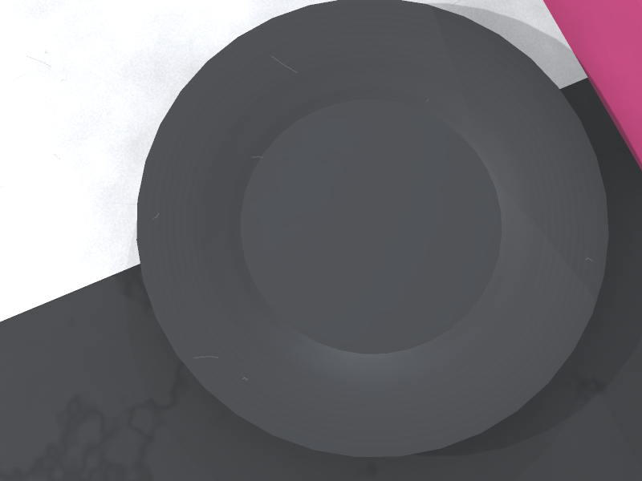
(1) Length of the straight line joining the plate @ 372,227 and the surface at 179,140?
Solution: 8 centimeters.
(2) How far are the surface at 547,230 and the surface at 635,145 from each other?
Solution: 5 centimeters.
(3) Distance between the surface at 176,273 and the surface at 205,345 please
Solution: 3 centimeters.
